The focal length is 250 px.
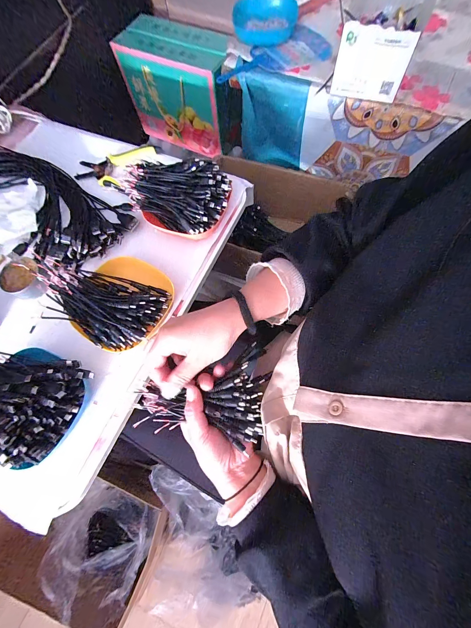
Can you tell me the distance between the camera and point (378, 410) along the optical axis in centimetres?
17.5

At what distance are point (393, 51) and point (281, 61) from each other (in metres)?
0.22

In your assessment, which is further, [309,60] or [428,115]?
[309,60]

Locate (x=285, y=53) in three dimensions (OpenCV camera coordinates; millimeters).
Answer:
(106, -534, 566)

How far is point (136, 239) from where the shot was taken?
1.458ft

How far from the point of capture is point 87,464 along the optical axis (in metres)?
0.33

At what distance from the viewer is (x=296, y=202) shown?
31.11 inches

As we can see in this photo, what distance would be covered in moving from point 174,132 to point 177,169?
2.054 feet

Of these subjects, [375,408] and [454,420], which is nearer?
[454,420]

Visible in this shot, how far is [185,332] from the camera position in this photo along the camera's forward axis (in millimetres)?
276

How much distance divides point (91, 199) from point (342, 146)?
1.820 feet

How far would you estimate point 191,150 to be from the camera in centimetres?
94.2

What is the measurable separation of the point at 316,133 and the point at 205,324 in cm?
57.9

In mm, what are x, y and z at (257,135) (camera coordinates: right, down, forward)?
(59, -454, 693)

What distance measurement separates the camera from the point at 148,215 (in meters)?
0.43

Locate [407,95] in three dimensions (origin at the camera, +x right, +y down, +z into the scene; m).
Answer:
(0.332, -0.413, 0.507)

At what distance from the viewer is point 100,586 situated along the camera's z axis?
53.9 cm

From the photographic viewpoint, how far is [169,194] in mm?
405

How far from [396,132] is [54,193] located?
2.221 feet

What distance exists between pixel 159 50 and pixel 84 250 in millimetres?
675

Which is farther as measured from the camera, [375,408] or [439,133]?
[439,133]

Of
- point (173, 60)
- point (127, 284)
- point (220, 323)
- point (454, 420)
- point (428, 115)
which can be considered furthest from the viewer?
point (173, 60)

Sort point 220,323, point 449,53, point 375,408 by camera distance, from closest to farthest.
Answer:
1. point 375,408
2. point 220,323
3. point 449,53
